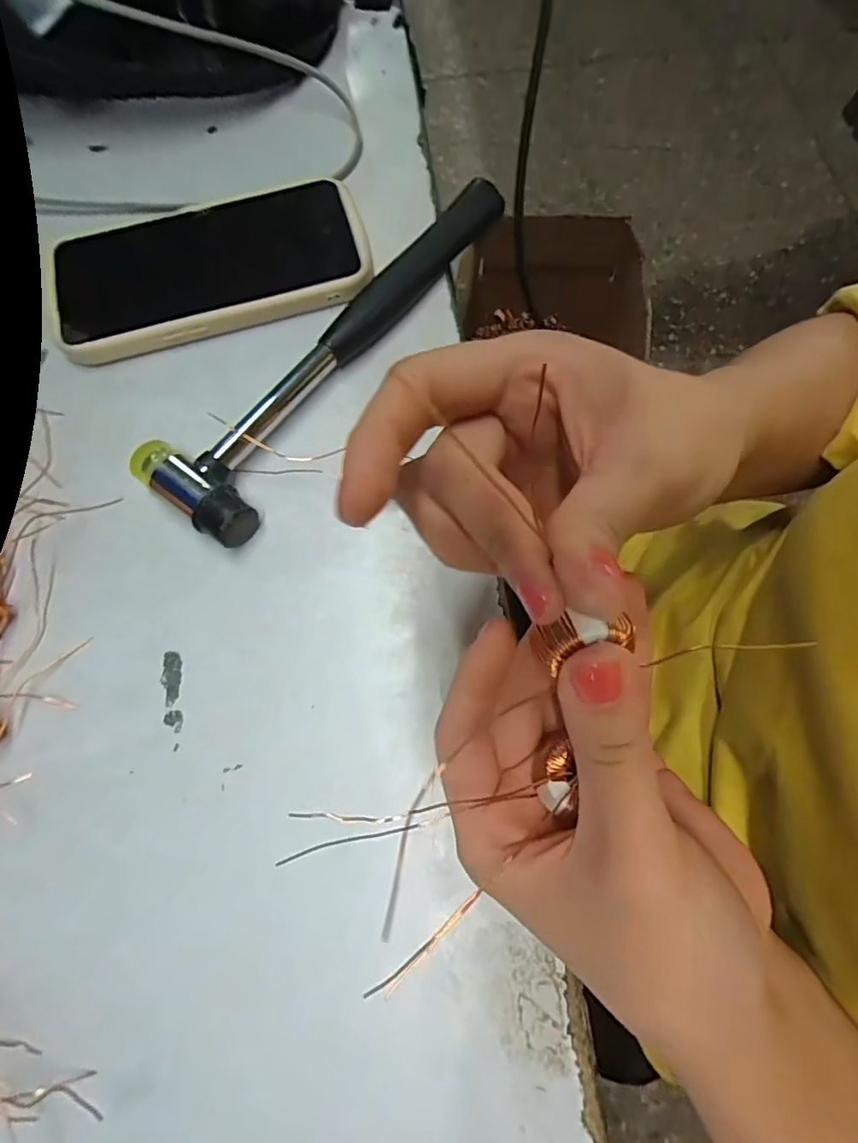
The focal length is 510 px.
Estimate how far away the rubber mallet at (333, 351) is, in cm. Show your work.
Edges: (144, 485), (504, 199)
Real size across the view ~ 23.0 cm
Size in the image = sqrt((504 - 144)**2 + (485 - 199)**2) = 460 px
Distance from the camera = focal length * real size / size in the image = 510 * 23.0 / 460 = 25.5 cm
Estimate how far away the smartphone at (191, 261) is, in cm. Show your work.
Edges: (52, 312), (366, 234)
Real size across the view ~ 17.4 cm
Size in the image = sqrt((366 - 52)**2 + (312 - 234)**2) = 324 px
Distance from the camera = focal length * real size / size in the image = 510 * 17.4 / 324 = 27.4 cm
